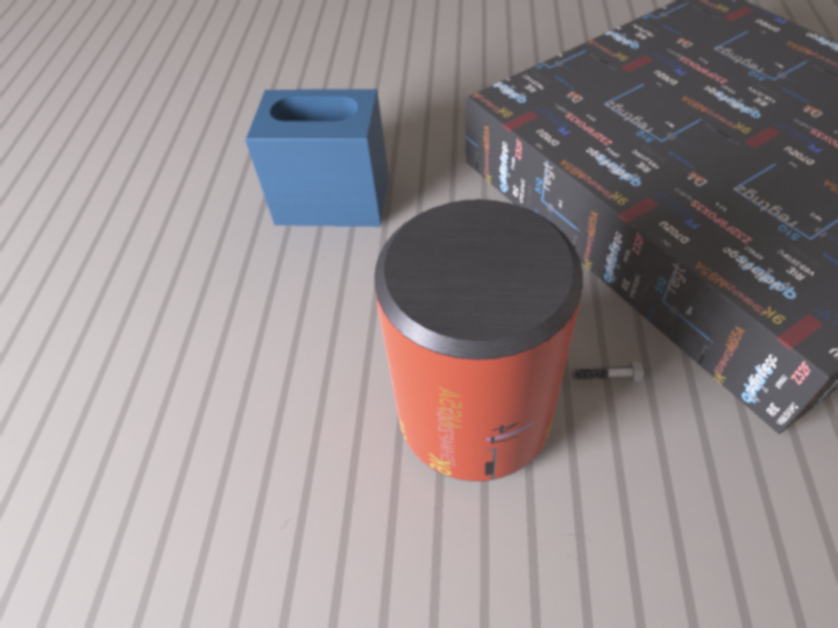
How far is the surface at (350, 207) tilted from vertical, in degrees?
0

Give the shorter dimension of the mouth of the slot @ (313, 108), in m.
0.02

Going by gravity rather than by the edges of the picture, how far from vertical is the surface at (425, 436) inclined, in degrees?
0

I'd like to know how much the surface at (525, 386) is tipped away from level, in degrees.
90

